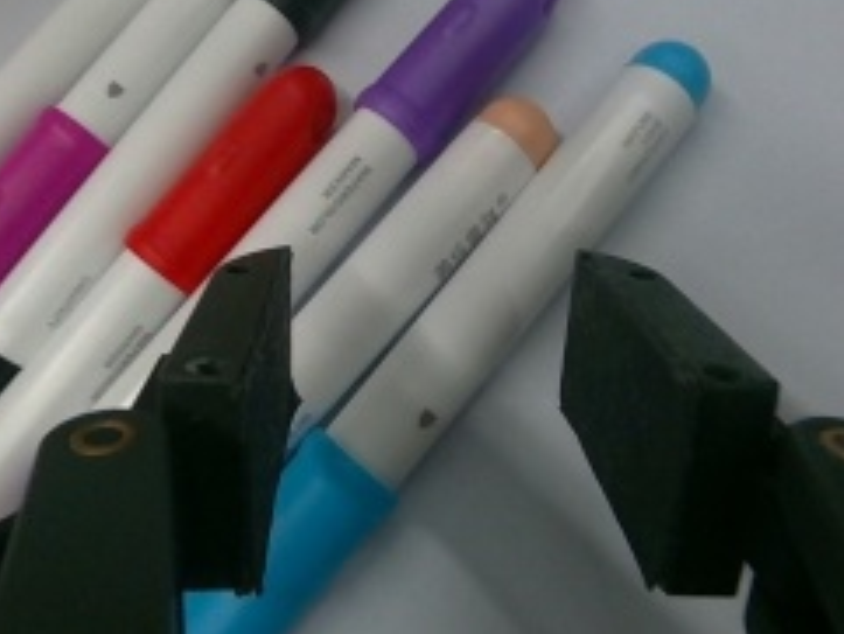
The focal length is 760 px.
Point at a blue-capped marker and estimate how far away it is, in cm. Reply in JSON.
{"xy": [355, 460], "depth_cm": 11.7}
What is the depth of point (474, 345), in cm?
12.1
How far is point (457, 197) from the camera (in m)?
0.130
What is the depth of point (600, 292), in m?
0.087
